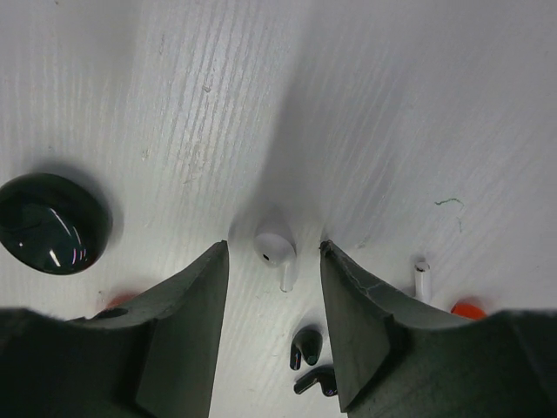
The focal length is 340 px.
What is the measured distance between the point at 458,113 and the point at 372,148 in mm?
31

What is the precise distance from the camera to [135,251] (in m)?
0.166

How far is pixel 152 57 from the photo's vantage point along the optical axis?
0.122 meters

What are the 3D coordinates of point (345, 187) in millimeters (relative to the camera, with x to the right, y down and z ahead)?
(27, -9, 136)

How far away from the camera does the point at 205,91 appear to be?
125 mm

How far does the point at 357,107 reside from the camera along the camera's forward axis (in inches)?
4.77

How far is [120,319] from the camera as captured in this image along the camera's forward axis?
6.7 centimetres

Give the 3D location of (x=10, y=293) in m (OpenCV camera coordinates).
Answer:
(-0.154, 0.048, 0.193)

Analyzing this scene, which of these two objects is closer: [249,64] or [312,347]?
[249,64]

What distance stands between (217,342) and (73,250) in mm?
78

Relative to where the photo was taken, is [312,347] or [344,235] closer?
[344,235]

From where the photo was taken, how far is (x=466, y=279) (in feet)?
0.489

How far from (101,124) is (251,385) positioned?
0.165 m

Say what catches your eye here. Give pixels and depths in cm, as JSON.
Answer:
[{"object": "table", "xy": [418, 104], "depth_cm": 11.8}, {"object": "black earbuds", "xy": [309, 361], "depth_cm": 16.7}, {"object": "black case", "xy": [52, 222], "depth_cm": 14.1}]

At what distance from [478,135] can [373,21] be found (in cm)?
5.4

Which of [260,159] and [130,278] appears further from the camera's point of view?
[130,278]

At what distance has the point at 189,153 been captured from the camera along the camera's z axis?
13.8cm

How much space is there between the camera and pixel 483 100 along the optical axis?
11.5cm
